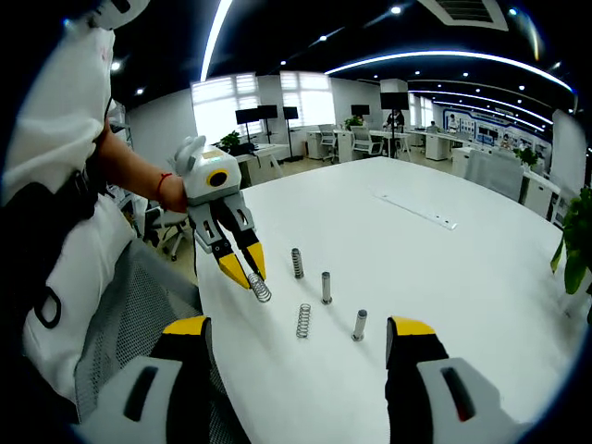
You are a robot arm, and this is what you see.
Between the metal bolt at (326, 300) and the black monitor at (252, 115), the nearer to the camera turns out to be the metal bolt.
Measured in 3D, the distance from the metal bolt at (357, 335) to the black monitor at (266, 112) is 191.7 in.
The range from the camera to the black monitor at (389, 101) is 110.5 in.
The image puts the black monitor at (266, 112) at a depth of 158.0 in.
